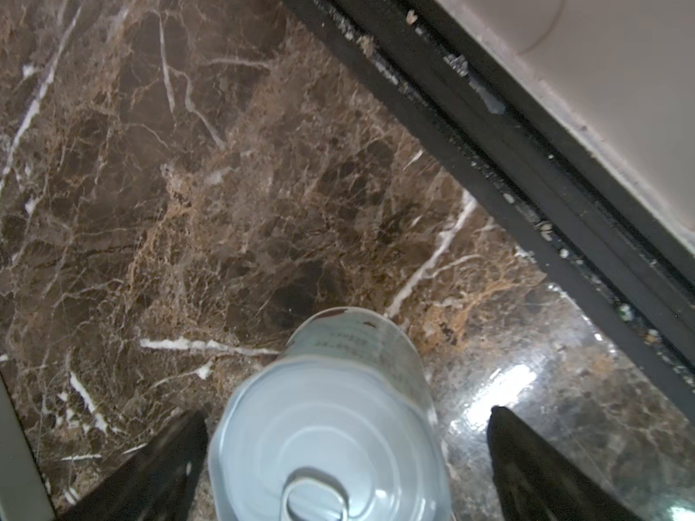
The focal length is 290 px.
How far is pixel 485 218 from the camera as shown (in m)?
0.134

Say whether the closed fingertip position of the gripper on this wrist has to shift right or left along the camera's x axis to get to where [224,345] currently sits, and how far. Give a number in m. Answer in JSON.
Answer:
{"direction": "left", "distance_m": 0.065}

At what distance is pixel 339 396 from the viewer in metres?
0.086

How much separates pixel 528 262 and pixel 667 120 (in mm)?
85

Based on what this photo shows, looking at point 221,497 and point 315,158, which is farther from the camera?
point 315,158

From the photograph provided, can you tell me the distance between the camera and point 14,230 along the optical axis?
0.175 metres

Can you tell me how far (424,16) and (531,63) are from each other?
6.7 centimetres

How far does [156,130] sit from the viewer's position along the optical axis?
155 mm

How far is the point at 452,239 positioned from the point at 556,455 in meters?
0.084

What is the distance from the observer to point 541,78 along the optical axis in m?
0.166

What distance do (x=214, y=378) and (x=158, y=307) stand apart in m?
0.049

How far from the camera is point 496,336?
137mm

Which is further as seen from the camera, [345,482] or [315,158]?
[315,158]

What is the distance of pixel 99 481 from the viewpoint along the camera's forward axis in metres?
0.180

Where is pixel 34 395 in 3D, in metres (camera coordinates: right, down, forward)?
(-0.198, 0.079, 0.183)

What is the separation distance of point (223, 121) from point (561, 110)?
0.188m

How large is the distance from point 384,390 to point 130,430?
17.7 centimetres

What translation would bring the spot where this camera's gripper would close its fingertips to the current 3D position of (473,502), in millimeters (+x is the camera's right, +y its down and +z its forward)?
(64, 62, 50)

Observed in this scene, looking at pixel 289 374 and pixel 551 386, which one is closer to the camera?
pixel 289 374

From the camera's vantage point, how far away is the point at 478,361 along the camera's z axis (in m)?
0.139

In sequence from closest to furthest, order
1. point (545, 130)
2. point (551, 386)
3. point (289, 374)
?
point (289, 374) → point (551, 386) → point (545, 130)

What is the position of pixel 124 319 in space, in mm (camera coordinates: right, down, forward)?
(-129, 32, 168)

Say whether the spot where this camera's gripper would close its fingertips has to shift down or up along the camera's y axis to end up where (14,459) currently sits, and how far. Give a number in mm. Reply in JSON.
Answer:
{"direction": "down", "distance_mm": 65}

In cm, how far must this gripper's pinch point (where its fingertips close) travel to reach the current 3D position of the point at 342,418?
0.9

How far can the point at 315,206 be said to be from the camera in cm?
14.5

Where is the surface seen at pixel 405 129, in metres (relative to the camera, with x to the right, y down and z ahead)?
(0.027, -0.057, 0.136)

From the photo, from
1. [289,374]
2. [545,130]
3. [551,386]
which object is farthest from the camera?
[545,130]
